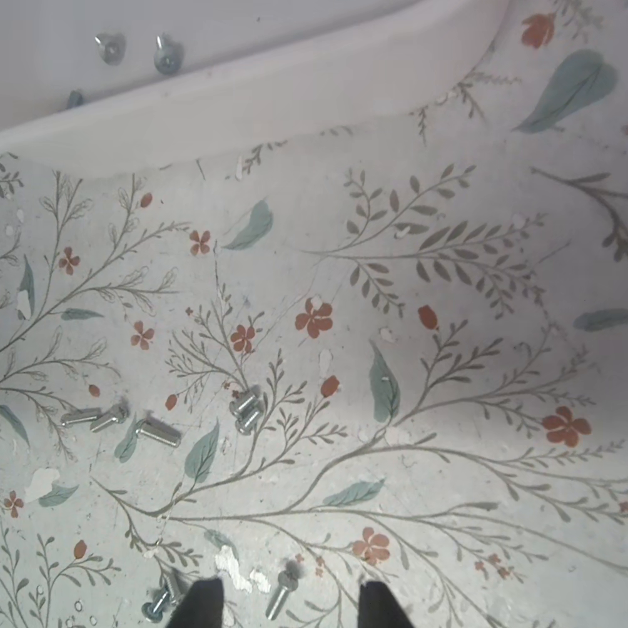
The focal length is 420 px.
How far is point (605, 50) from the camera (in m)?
0.15
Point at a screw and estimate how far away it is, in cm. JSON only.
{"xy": [286, 582], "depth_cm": 19.6}
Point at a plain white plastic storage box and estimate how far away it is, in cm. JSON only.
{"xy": [286, 66], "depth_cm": 12.2}
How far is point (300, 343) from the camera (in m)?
0.20
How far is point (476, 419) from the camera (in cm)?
17.0
